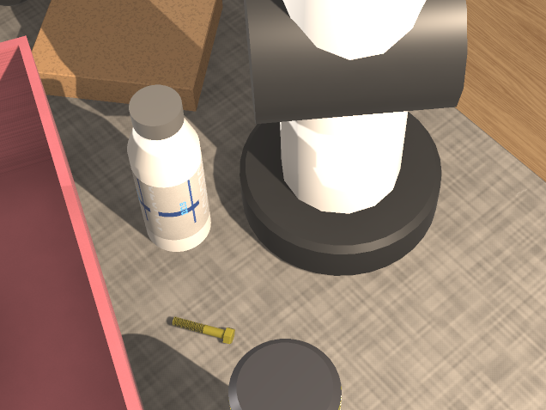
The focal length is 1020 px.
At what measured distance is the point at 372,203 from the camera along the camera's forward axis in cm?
63.9

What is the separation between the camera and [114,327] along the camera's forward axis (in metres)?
0.507

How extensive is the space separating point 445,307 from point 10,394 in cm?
27.3

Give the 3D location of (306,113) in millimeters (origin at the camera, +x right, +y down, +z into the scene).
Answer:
(18, -48, 539)

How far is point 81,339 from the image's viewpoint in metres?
0.633

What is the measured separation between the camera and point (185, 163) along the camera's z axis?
23.52 inches

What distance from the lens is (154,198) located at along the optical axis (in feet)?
2.029

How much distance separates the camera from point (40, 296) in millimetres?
650

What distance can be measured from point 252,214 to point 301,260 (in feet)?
0.141

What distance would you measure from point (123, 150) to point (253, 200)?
120 mm

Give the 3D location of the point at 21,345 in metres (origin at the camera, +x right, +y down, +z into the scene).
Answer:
(-0.155, 0.087, 0.632)

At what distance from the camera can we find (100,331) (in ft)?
2.086

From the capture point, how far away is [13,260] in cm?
66.6

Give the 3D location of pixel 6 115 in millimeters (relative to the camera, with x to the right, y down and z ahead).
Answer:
(-171, -57, 657)

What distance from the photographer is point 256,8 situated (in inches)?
19.78
